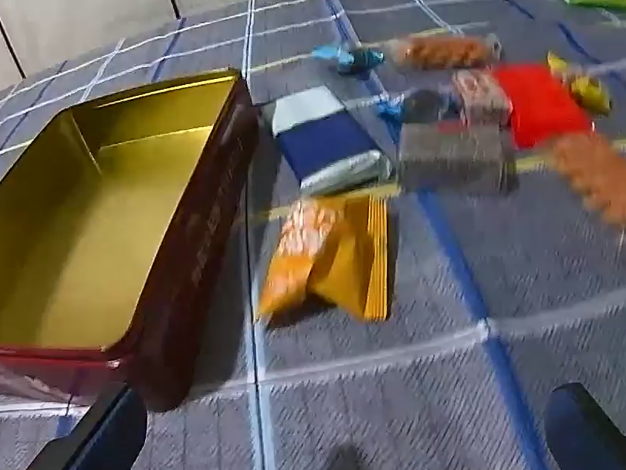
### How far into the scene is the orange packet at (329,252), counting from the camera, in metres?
0.217 metres

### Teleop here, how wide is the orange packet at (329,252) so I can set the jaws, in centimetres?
5.5 centimetres

